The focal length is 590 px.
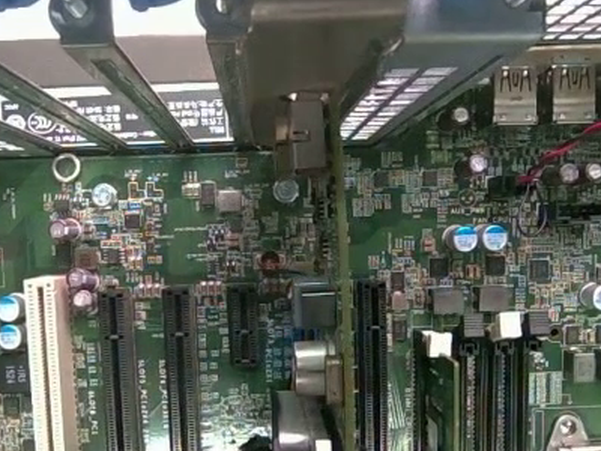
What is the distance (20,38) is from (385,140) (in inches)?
4.91

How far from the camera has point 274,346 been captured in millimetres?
191

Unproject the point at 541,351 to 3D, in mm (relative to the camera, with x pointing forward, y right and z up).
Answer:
(197, 80, -42)

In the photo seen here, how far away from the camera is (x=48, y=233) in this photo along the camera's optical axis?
7.35 inches

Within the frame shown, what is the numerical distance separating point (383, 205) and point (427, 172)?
1.7 cm

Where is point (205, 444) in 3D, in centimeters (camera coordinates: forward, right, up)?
(18.9, -3.2, -7.2)

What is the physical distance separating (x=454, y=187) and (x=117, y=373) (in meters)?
0.12

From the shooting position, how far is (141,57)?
0.308 ft

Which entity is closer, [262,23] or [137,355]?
[262,23]

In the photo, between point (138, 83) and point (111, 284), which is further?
point (111, 284)

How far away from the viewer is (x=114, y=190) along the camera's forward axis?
18.8 centimetres

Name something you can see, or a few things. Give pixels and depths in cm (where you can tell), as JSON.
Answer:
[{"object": "gpu", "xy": [307, 430]}, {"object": "green motherboard", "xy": [182, 212], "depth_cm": 19.0}]

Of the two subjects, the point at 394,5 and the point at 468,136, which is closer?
the point at 394,5

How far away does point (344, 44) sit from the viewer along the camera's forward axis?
0.310 ft

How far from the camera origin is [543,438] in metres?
0.20

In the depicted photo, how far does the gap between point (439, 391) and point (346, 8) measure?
0.13 metres

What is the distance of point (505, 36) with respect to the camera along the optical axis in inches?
3.42

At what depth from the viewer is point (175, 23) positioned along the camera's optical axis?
0.09 meters
